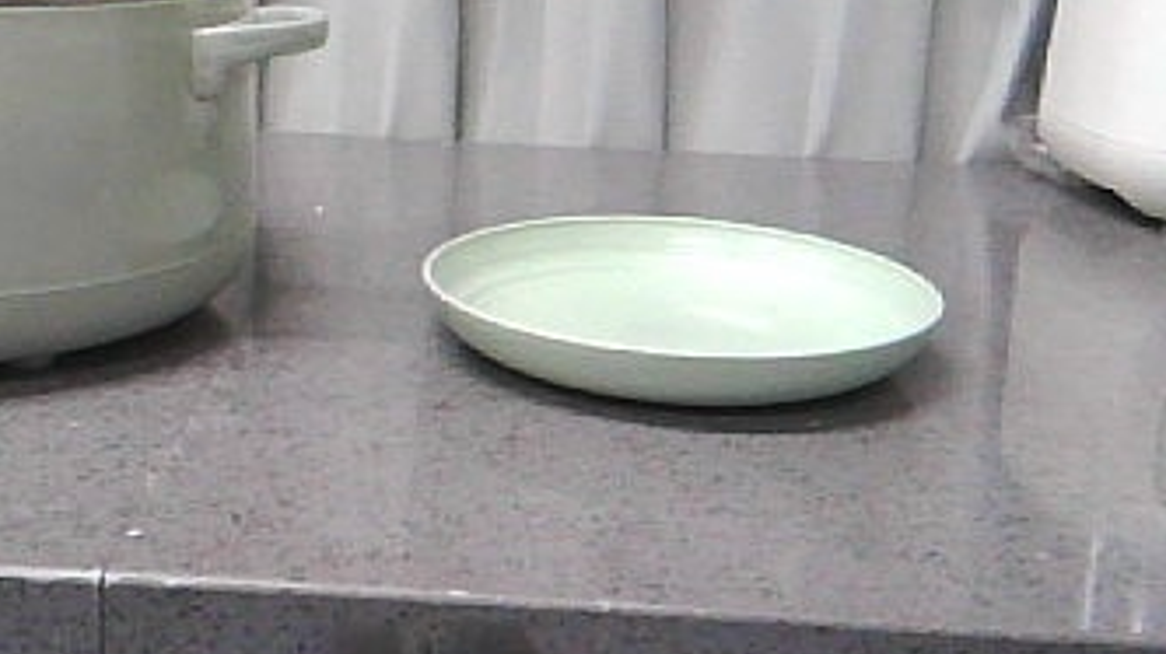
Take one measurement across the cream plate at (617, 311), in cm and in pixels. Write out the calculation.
Actual span: about 18.8 cm
Endpoints: (442, 311), (940, 311)
Apparent span = 940 - 442 = 498 px
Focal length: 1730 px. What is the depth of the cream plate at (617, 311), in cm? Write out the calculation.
Distance from the camera = focal length * actual span / apparent span = 1730 * 18.8 / 498 = 65.3 cm
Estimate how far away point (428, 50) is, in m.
1.067
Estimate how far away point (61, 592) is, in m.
0.473
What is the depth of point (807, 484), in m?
0.554
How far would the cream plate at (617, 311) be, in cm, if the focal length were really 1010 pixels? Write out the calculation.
Distance from the camera = focal length * actual span / apparent span = 1010 * 18.8 / 498 = 38.1 cm
